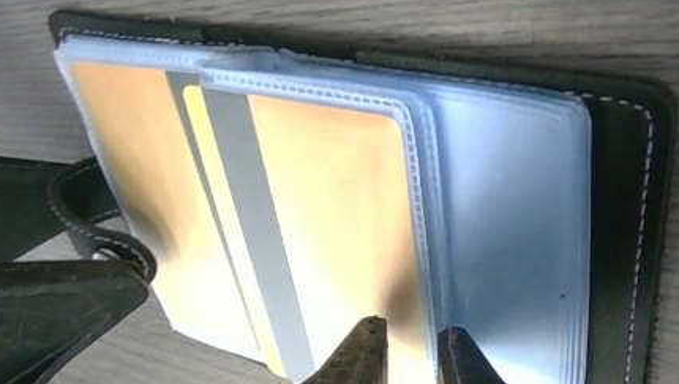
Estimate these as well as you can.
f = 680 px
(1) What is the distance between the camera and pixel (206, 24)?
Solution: 0.159 m
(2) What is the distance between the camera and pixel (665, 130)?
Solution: 0.103 m
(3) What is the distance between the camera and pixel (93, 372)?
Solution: 0.326 m
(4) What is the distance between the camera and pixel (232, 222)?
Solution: 0.171 m
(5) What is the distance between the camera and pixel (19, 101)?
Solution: 0.230 m
